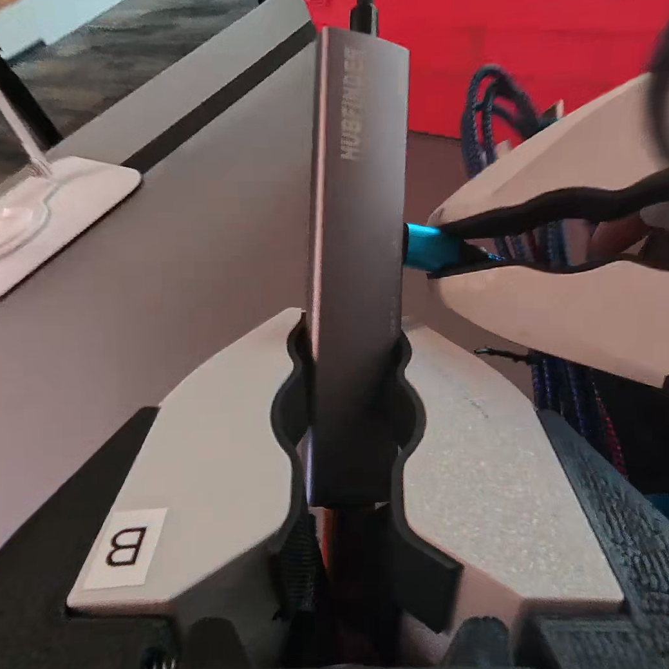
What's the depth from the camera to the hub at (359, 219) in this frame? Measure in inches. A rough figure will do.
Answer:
4 in
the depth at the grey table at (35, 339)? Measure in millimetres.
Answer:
361 mm
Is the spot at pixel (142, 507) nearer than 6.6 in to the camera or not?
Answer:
Yep
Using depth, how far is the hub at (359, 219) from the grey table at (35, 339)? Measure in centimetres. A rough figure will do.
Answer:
32 cm
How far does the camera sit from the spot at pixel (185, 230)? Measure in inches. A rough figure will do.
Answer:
16 in
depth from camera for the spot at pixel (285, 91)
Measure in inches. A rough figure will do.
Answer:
20 in
